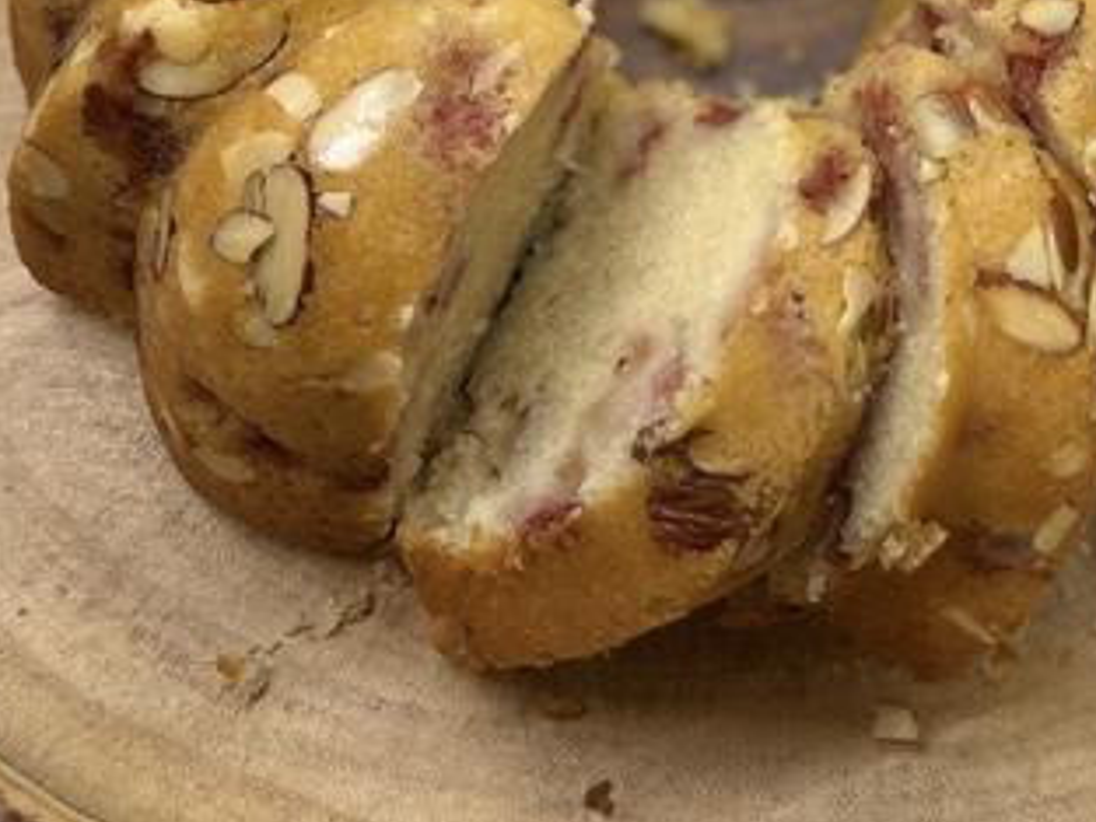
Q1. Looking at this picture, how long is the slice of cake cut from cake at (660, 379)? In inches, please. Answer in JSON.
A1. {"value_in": 4.1}

